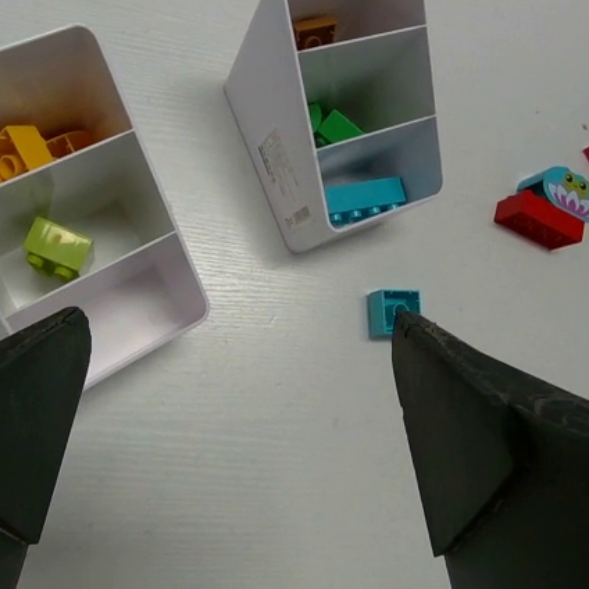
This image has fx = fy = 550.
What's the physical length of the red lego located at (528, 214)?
About 7.1 cm, I think.
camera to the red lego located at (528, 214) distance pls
Somewhere near 43.4 cm.
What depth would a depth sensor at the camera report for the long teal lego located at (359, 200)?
38.4 cm or so.
